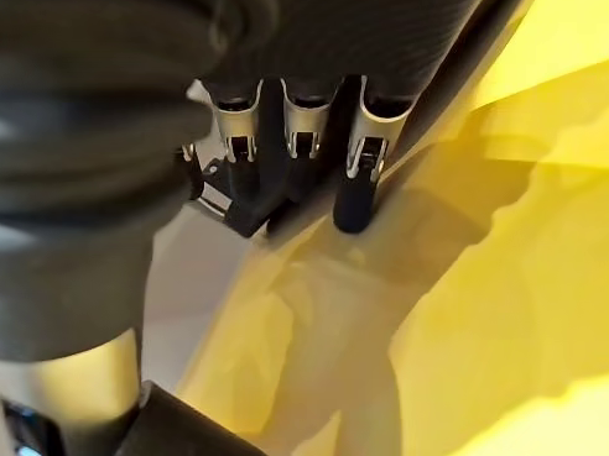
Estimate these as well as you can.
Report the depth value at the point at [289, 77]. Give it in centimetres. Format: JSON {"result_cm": 8.6}
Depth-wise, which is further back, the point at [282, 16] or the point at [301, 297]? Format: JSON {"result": "point at [301, 297]"}
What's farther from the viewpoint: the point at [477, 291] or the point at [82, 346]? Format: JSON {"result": "point at [477, 291]"}
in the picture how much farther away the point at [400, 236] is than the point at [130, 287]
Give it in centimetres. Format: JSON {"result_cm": 9.4}
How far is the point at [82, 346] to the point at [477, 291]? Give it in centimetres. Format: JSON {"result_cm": 11.2}
